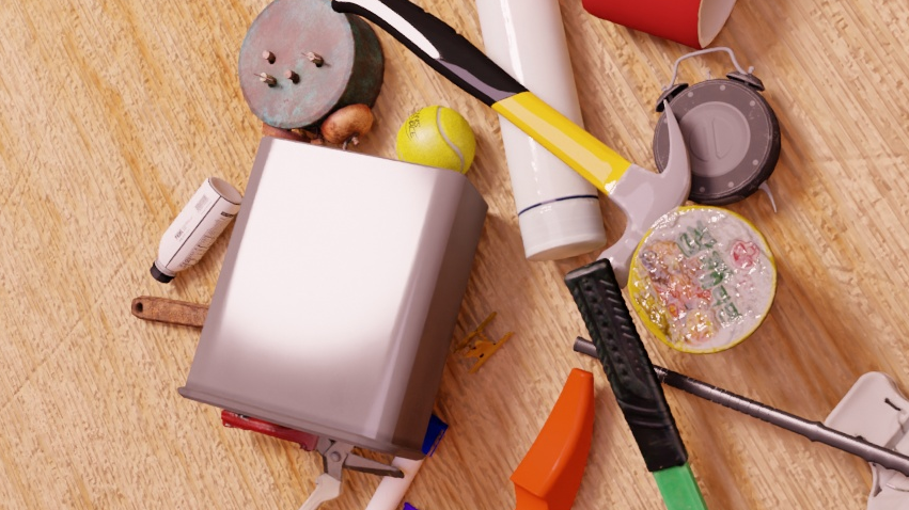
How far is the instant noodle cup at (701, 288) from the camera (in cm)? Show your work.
Edge pixels: (627, 279), (777, 279)
Physical size ~ 10.6 cm
Apparent size = 777 - 627 = 150 px
Focal length ~ 980 px
Depth = focal length * physical size / apparent size = 980 * 10.6 / 150 = 69.3 cm
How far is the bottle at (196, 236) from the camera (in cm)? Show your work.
Edge pixels: (230, 183), (155, 279)
Physical size ~ 11.7 cm
Apparent size = sqrt((230 - 155)**2 + (279 - 183)**2) = 122 px
Depth = focal length * physical size / apparent size = 980 * 11.7 / 122 = 94.0 cm
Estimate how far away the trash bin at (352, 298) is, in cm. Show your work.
Edge pixels: (383, 157), (307, 433)
Physical size ~ 23.2 cm
Apparent size = sqrt((383 - 307)**2 + (433 - 157)**2) = 286 px
Depth = focal length * physical size / apparent size = 980 * 23.2 / 286 = 79.5 cm
